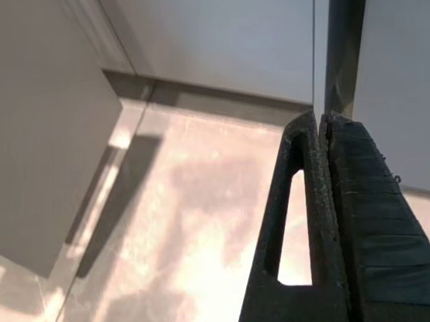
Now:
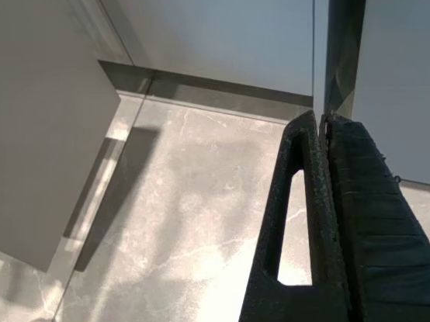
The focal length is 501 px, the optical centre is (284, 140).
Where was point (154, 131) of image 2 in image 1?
[156, 139]
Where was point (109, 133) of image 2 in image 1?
[111, 140]
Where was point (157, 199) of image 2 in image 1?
[159, 205]
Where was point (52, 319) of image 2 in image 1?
out of view
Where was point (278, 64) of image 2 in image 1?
[278, 72]
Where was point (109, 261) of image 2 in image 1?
[110, 268]
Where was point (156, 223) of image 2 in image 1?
[157, 229]
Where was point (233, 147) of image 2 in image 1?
[234, 154]
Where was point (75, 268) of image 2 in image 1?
[77, 274]
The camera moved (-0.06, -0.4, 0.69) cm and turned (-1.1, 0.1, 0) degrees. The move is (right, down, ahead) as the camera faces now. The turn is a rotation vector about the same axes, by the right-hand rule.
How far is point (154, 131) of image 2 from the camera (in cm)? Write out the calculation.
In image 1: (156, 139)
Lens distortion: small
Corrected for the turn = (156, 139) rotated by (1.1, -0.1, 0) degrees = (155, 129)
Parallax in y = 129 - 131 = -2 px, too small to triangulate
Estimated depth: about 91.0 cm
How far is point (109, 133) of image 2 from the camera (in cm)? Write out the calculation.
In image 1: (111, 140)
Lens distortion: small
Corrected for the turn = (111, 140) rotated by (1.1, -0.1, 0) degrees = (110, 130)
Parallax in y = 130 - 133 = -3 px, too small to triangulate
Estimated depth: about 91.6 cm
